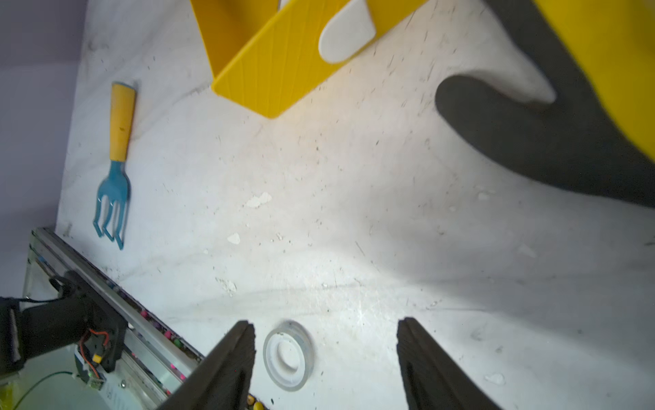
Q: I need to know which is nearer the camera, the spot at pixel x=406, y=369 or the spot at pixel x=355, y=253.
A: the spot at pixel x=406, y=369
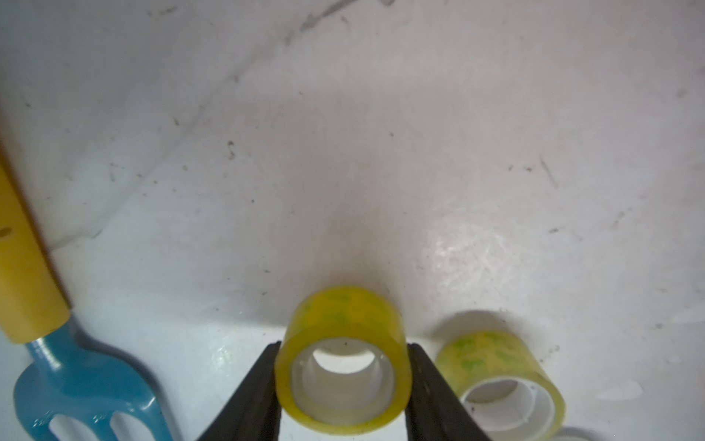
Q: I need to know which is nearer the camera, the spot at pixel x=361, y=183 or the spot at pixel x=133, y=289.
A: the spot at pixel x=361, y=183
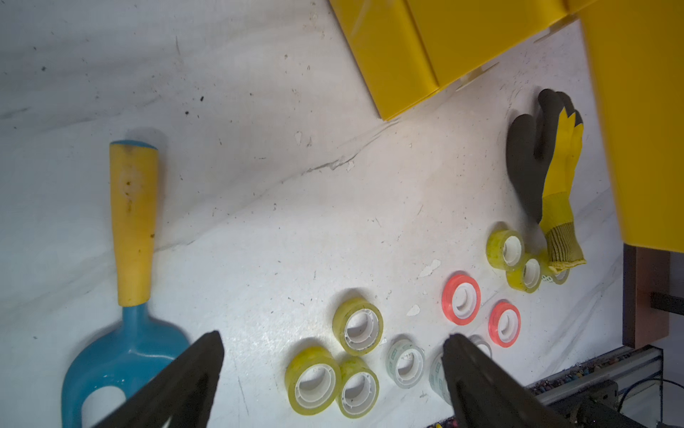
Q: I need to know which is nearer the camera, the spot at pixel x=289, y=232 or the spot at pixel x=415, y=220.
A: the spot at pixel x=289, y=232
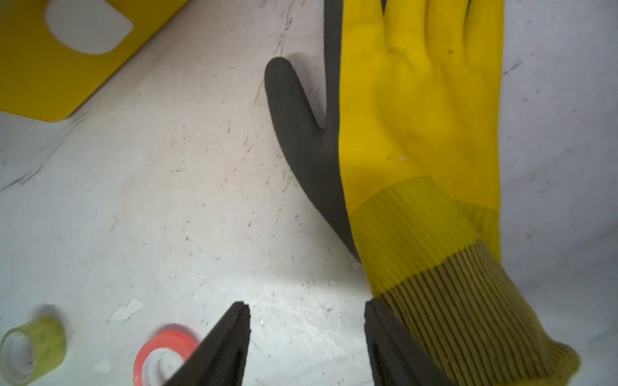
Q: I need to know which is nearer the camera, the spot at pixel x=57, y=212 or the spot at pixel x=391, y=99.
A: the spot at pixel x=391, y=99
